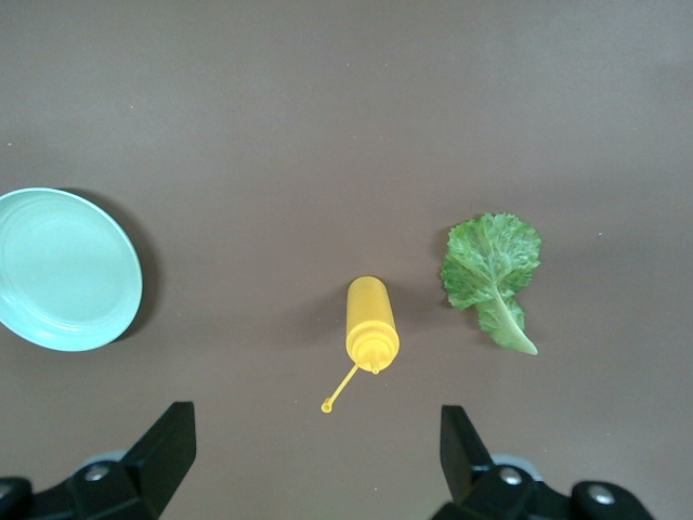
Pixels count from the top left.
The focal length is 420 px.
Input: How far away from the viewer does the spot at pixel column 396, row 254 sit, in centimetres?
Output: approximately 49.4 cm
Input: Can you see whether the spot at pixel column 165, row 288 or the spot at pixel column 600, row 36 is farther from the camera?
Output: the spot at pixel column 165, row 288
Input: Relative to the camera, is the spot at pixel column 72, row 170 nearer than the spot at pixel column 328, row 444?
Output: yep
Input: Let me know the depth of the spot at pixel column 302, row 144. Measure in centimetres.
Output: approximately 45.9 cm
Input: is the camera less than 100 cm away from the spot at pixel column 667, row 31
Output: yep
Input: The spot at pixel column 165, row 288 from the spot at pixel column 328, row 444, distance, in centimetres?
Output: approximately 30.0 cm
